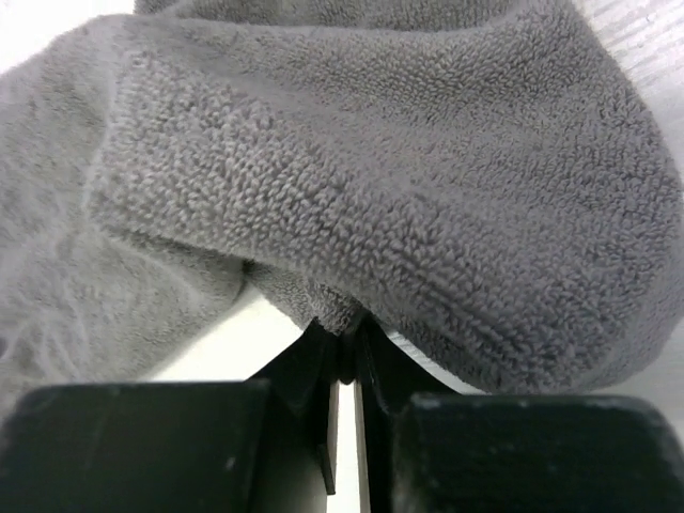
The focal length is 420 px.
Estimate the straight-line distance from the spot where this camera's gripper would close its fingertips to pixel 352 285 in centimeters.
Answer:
6.2

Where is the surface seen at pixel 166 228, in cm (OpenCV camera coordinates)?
(-3.9, -0.7, 8.8)

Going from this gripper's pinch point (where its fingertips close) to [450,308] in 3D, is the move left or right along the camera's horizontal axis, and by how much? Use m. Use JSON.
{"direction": "right", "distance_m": 0.022}

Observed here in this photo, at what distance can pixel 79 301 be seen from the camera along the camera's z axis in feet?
0.776

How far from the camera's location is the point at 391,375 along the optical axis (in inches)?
3.29

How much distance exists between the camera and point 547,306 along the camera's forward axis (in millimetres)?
85

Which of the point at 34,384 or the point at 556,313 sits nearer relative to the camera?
the point at 556,313

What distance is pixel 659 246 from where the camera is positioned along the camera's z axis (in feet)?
0.294

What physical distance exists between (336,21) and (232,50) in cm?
3.9

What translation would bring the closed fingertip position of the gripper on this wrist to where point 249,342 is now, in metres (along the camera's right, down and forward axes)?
(-0.046, 0.020, 0.050)

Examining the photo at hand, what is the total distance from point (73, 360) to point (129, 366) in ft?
0.157

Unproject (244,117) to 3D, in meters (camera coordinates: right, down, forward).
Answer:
(-0.022, -0.030, 0.087)

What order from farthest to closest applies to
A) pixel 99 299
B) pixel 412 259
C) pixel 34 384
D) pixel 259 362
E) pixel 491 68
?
pixel 34 384
pixel 99 299
pixel 259 362
pixel 491 68
pixel 412 259

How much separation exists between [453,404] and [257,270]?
0.147 m

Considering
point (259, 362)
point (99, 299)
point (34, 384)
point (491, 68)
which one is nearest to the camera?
point (491, 68)

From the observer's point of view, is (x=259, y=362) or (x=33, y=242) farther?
(x=33, y=242)

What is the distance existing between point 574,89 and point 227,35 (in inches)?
3.50

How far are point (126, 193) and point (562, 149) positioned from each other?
0.321 ft

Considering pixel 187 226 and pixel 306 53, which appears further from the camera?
pixel 306 53

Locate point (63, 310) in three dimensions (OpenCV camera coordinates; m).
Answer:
(-0.170, 0.028, 0.247)

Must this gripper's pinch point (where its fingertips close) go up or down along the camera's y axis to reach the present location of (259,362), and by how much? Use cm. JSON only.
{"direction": "down", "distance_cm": 3.0}

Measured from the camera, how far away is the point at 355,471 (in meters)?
0.187

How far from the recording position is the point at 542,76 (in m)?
0.103

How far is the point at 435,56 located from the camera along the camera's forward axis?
106mm

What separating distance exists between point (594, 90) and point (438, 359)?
0.074m

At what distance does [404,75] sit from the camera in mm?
107

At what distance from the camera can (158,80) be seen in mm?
88
